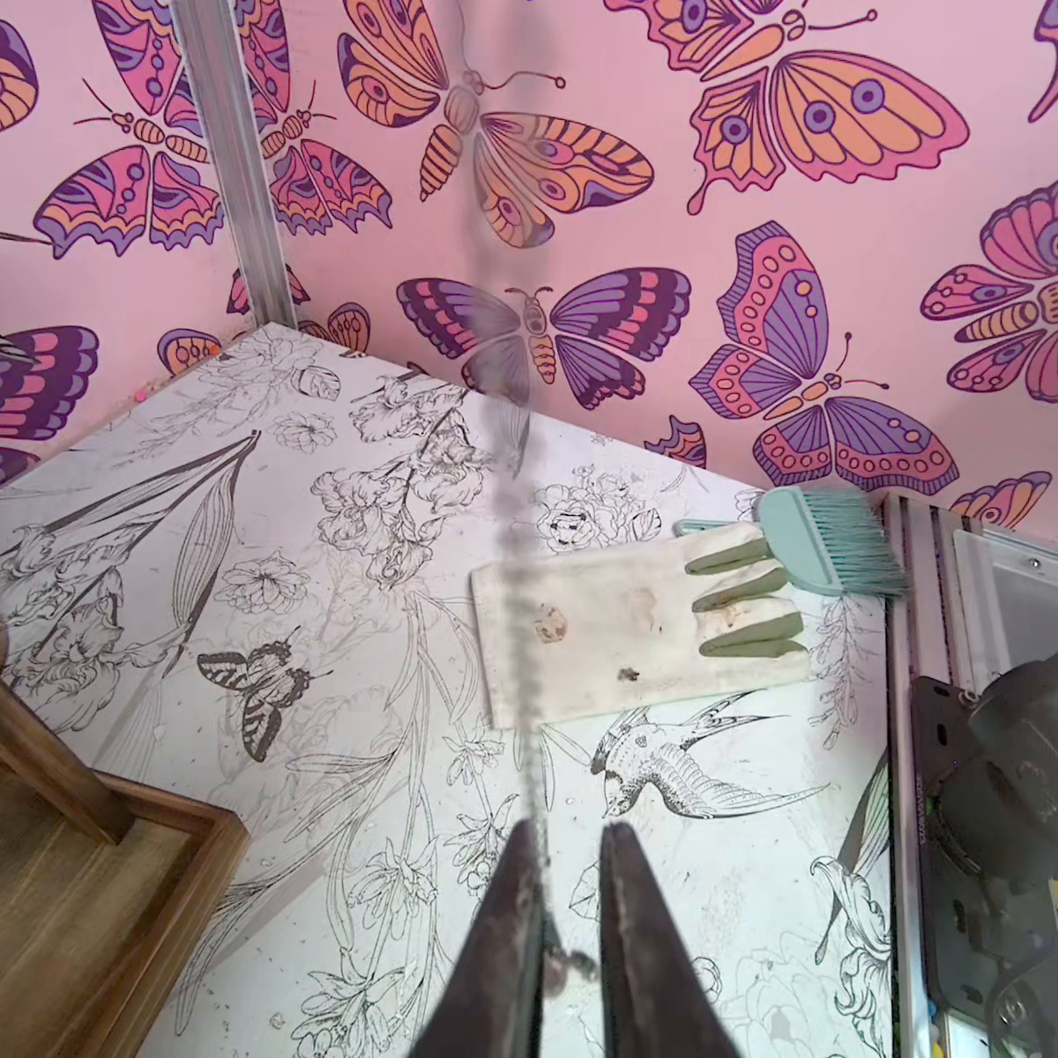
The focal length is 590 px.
Prompt: narrower than 6 centimeters, the teal brush seen at (x=825, y=534)?
Response: no

Prompt: Where along the depth axis is the teal brush seen at (x=825, y=534), counting from the camera? Measure in centimetres. No need to be exact. Number only.
Response: 54

